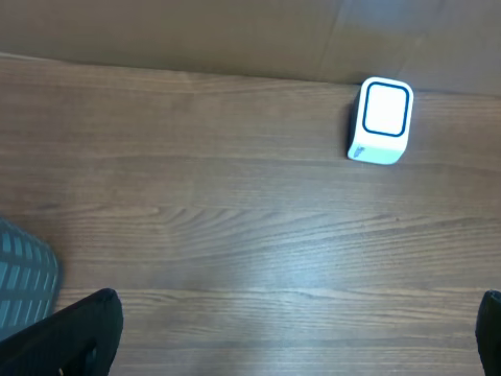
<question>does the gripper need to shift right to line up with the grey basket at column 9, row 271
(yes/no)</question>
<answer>no</answer>
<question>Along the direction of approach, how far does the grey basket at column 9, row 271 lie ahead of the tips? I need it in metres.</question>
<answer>0.191 metres</answer>
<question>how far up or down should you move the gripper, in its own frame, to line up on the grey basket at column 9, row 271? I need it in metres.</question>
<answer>down: 0.148 metres</answer>
